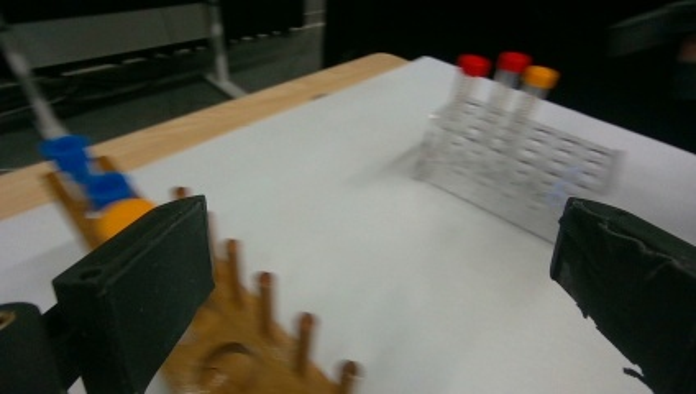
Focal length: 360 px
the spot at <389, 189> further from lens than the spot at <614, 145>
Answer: No.
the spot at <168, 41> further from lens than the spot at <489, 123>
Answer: Yes.
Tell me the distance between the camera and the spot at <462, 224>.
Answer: Maybe 0.327 m.
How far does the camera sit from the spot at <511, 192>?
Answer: 0.320 m or so.
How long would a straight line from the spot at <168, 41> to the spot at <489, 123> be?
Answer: approx 1.627 m
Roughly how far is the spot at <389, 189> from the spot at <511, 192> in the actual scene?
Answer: The distance is about 0.111 m.
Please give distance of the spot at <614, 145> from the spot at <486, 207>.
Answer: Straight line: 0.266 m.
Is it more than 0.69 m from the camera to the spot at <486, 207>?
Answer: No.
